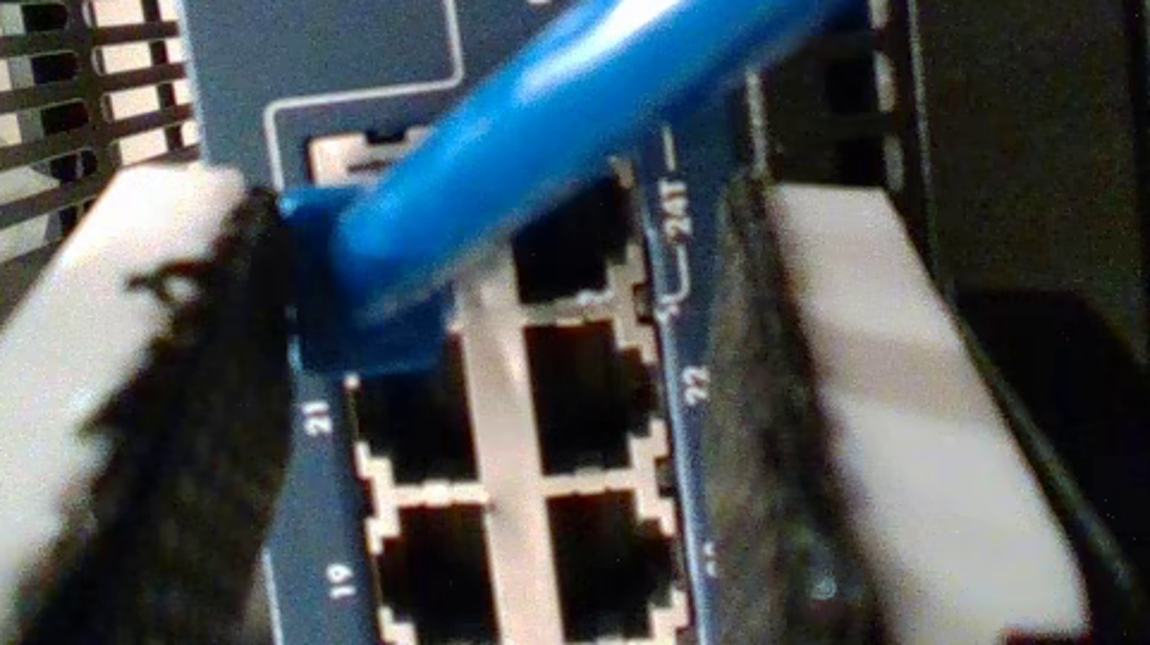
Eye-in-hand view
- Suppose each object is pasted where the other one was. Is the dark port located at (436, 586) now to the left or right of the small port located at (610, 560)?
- right
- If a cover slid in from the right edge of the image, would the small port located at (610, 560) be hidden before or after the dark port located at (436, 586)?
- before
